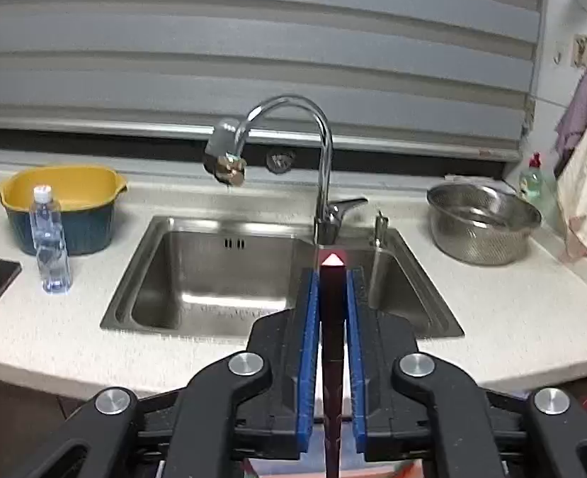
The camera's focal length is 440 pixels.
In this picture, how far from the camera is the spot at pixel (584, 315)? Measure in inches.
roughly 27.9 in

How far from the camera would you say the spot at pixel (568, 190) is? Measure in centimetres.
roughly 80.5 cm

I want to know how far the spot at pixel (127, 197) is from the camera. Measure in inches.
roughly 39.6 in

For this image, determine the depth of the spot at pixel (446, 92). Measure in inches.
roughly 39.6 in

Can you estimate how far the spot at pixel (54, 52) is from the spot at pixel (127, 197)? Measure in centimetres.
roughly 40.8 cm

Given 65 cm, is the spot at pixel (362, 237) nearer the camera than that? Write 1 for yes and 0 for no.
0

